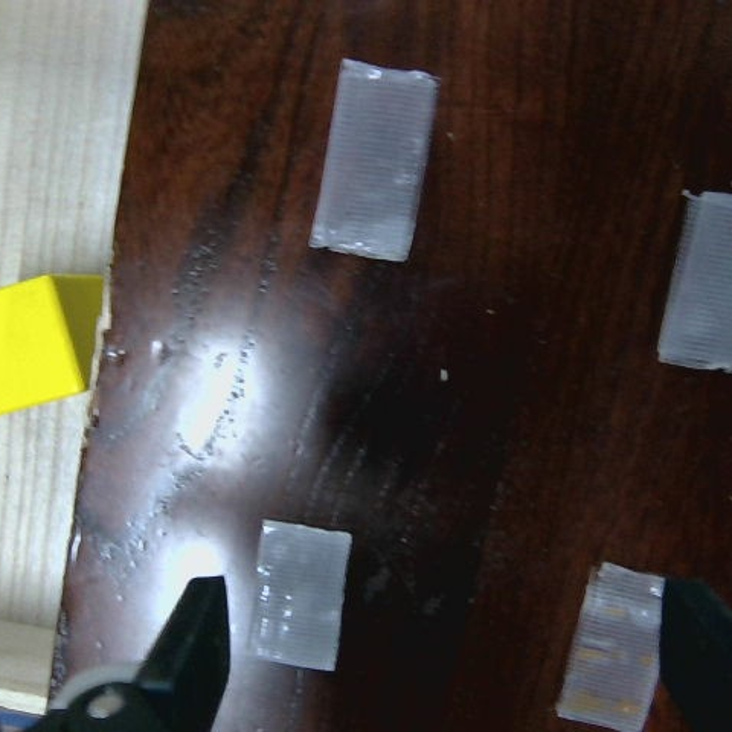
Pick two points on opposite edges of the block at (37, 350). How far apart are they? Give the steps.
True size ≈ 4.7 cm
Edge pixels: (19, 284), (52, 400)
Size in pixels = √((52 - 19)² + (400 - 284)²) = 121 px
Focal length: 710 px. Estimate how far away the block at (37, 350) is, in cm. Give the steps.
Depth = focal length · true size / size in pixels = 710 · 4.7 / 121 = 27.6 cm
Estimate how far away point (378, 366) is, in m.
0.254
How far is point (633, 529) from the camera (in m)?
0.258
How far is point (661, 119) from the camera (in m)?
0.240
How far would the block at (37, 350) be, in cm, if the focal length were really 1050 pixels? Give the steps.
Depth = focal length · true size / size in pixels = 1050 · 4.7 / 121 = 40.8 cm
